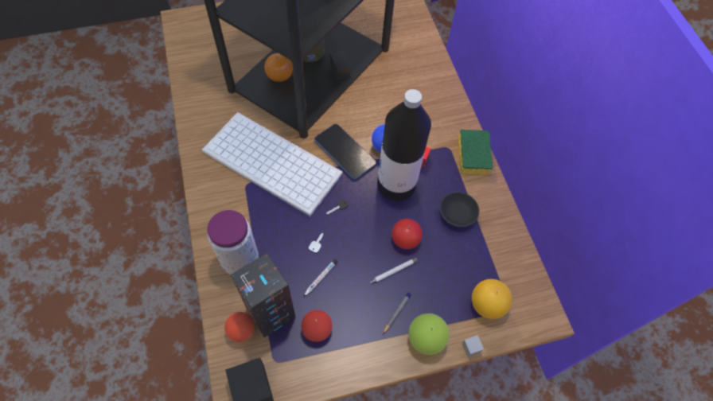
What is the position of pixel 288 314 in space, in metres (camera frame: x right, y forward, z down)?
(-0.130, 1.052, 0.218)

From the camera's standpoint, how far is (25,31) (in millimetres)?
2277

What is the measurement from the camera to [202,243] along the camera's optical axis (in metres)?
1.168

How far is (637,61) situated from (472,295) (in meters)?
0.535

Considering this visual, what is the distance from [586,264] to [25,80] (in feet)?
7.069

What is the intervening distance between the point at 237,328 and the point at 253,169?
1.215 feet

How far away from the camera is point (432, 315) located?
1.046 meters

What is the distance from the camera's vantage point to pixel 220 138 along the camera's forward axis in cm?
127.6

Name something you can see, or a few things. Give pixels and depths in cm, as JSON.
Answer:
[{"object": "jar", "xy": [231, 240], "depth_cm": 100.4}, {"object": "ball", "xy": [239, 326], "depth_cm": 102.9}, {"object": "cube", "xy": [473, 346], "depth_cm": 105.3}, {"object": "bowl", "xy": [459, 209], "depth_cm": 121.9}]

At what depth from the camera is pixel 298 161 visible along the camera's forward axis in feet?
4.103

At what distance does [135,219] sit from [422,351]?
4.191 feet

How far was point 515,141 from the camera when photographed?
1.566 metres

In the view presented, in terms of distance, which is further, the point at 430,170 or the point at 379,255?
the point at 430,170

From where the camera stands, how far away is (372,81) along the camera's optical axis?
1.393m

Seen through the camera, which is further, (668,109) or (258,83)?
(258,83)

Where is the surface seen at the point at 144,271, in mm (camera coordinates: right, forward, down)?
(-703, 1828, 236)

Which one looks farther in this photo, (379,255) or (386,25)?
(386,25)

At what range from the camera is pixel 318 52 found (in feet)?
4.532
